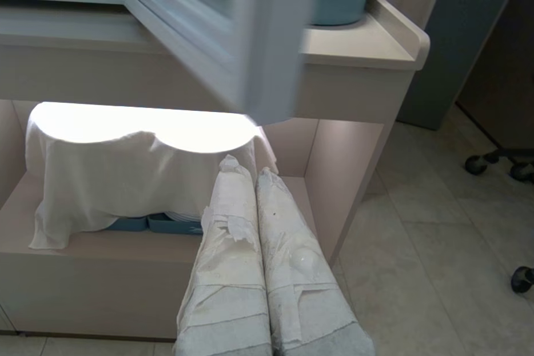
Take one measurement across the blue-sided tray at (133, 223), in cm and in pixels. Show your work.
True span ≈ 8.8 cm
Edge pixels: (111, 225), (146, 223)
Span in pixels = √((146 - 111)² + (225 - 223)²) = 35 px
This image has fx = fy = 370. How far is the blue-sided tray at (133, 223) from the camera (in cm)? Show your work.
Depth = focal length × true span / span in pixels = 370 × 8.8 / 35 = 93.0 cm
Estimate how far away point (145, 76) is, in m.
0.561
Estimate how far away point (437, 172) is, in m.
1.829
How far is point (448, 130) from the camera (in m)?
2.100
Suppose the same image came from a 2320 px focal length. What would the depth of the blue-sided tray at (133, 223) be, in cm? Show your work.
Depth = focal length × true span / span in pixels = 2320 × 8.8 / 35 = 583.3 cm
